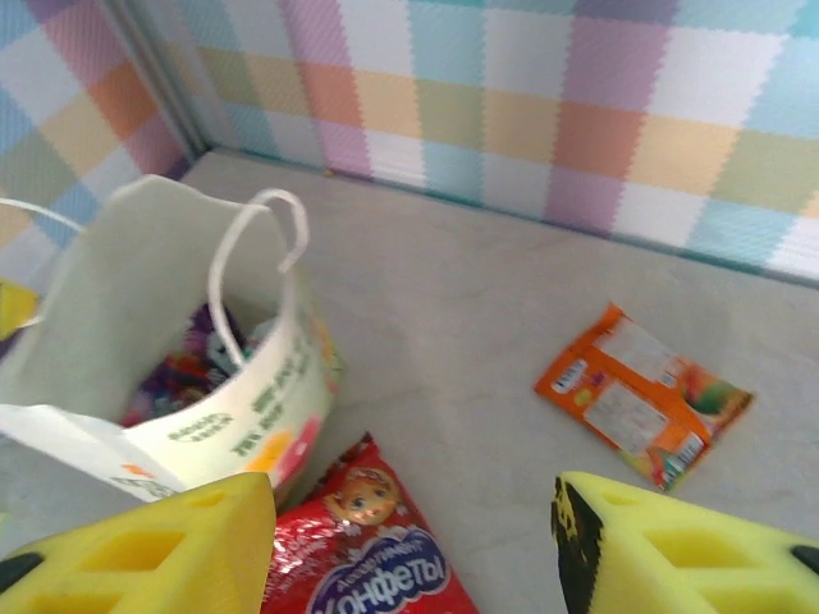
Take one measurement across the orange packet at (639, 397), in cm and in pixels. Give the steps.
True span ≈ 11.3 cm
Opposite edges: (605, 442), (673, 354)
Apparent span = √((673 - 605)² + (442 - 354)²) = 111 px
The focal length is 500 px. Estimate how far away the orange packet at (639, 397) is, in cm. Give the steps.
Distance from the camera = focal length · true span / apparent span = 500 · 11.3 / 111 = 50.9 cm
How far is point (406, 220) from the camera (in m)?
0.698
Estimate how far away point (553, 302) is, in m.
0.592
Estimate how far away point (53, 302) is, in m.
0.364
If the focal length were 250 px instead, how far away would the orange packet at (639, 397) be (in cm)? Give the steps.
Distance from the camera = focal length · true span / apparent span = 250 · 11.3 / 111 = 25.5 cm
